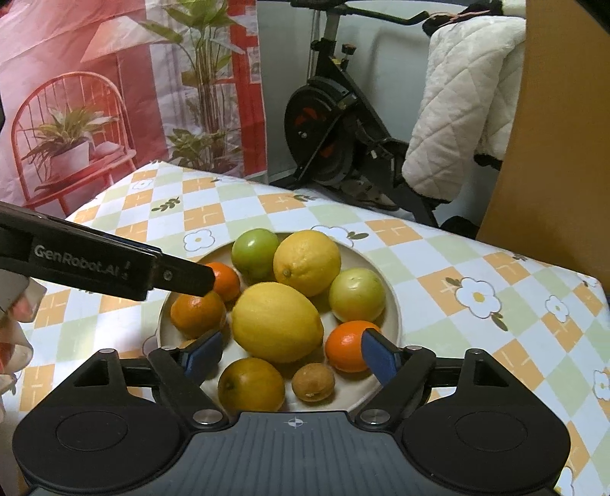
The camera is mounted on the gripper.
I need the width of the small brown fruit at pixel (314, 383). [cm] approx. 2.9 cm
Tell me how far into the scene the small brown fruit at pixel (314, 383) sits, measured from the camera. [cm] approx. 17.4 cm
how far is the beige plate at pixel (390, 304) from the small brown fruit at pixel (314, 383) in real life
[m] approx. 0.094 m
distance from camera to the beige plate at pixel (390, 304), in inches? approx. 8.8 in
